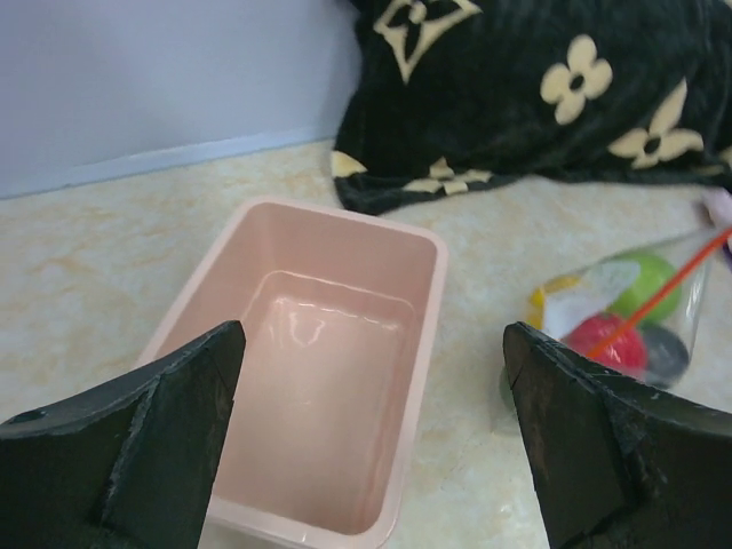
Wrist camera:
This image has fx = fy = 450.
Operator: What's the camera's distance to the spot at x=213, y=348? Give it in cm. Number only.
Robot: 12.3
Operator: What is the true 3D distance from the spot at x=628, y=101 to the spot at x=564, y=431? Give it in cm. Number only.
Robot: 70.3
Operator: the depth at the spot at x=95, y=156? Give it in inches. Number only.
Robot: 26.9
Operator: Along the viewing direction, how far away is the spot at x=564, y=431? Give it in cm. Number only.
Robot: 10.2
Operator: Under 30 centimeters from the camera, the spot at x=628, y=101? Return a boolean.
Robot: false
